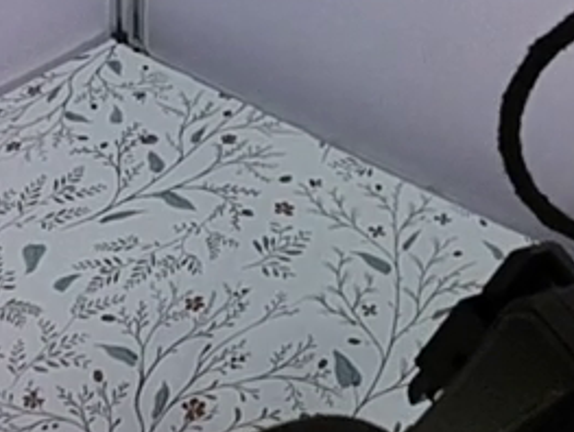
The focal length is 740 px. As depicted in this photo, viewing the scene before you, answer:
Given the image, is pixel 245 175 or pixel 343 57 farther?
pixel 343 57

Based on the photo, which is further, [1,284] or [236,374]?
[1,284]

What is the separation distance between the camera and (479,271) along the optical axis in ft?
1.917

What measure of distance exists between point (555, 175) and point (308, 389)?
31.7cm

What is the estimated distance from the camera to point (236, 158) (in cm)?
66.8

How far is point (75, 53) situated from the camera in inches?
30.72

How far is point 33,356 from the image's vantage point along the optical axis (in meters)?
0.487

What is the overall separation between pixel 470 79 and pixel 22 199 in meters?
0.404

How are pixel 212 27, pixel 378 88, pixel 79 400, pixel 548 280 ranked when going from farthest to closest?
1. pixel 212 27
2. pixel 378 88
3. pixel 79 400
4. pixel 548 280

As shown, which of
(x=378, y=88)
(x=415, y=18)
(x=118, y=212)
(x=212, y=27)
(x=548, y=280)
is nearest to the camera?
(x=548, y=280)

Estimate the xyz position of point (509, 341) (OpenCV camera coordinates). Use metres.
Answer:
(0.044, 0.026, 0.145)

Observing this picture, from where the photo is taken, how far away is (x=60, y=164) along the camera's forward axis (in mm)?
642

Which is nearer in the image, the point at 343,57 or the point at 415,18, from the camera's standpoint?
the point at 415,18

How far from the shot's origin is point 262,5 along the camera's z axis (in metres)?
0.740

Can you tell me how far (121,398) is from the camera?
472 mm

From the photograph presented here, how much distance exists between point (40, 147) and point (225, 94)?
0.650 feet

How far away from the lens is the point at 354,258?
23.03 inches

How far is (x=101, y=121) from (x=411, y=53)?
299mm

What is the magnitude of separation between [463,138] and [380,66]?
0.105 m

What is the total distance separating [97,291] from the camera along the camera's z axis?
53.8cm

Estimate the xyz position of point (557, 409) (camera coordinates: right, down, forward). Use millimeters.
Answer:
(53, 40, 140)

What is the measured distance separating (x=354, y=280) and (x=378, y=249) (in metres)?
0.041

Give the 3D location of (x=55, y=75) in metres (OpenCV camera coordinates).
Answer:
(-0.244, -0.141, 0.746)
